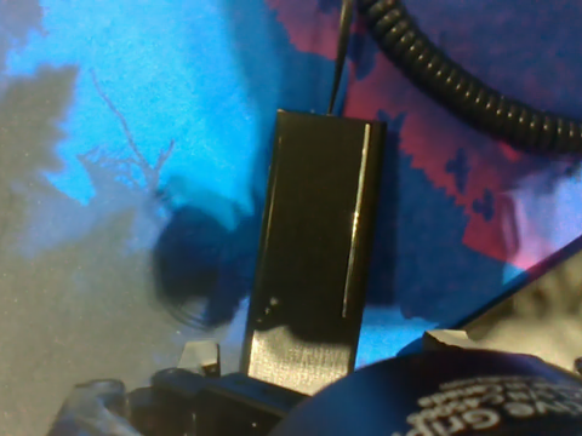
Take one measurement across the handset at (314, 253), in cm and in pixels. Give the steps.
Real span: about 4.4 cm
Endpoints: (260, 246), (368, 261)
Span in the image = sqrt((368 - 260)^2 + (261 - 246)^2) = 109 px
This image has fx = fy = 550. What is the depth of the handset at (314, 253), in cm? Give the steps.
Depth = focal length * real span / span in the image = 550 * 4.4 / 109 = 22.2 cm
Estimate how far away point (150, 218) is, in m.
0.25
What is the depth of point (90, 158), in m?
0.25
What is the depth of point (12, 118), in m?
0.25
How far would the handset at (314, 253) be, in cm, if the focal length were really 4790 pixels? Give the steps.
Depth = focal length * real span / span in the image = 4790 * 4.4 / 109 = 193.4 cm
